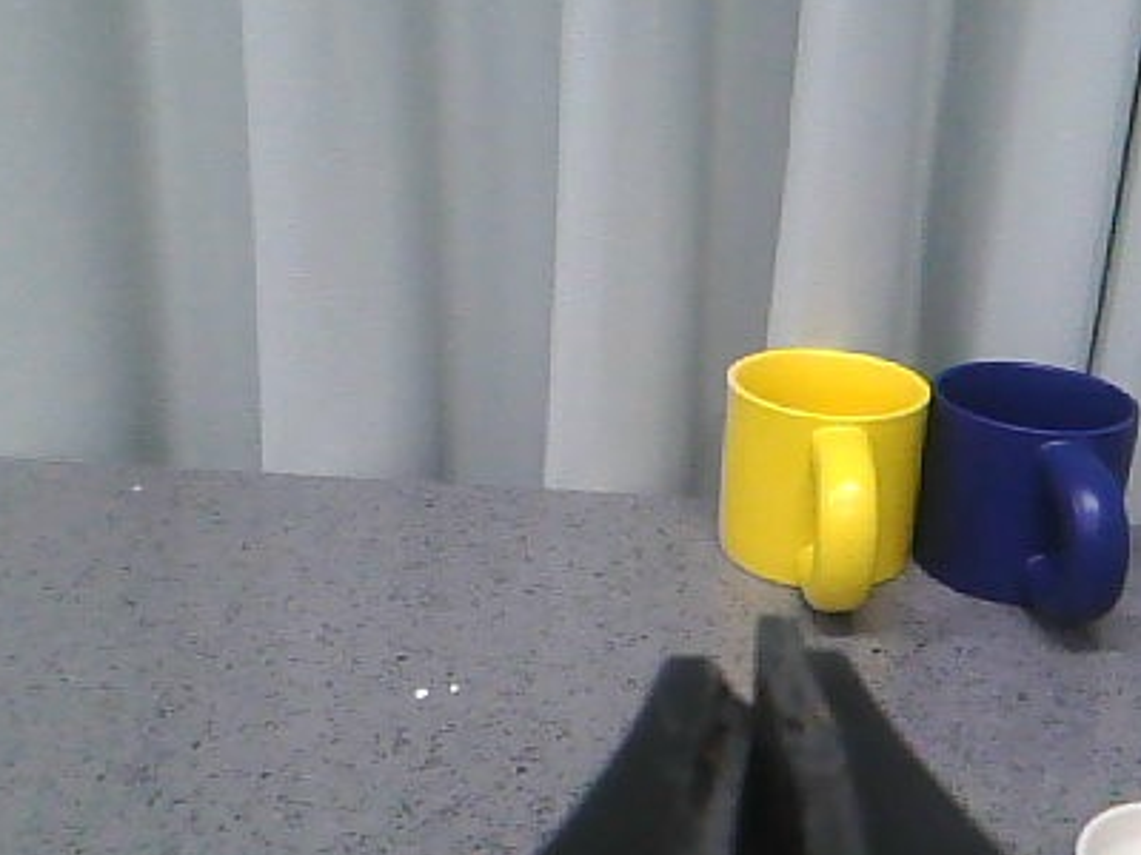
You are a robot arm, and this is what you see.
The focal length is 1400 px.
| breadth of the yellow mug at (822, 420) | 8.6 cm |
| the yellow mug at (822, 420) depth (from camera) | 57.2 cm |
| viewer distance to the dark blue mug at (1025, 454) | 57.2 cm |
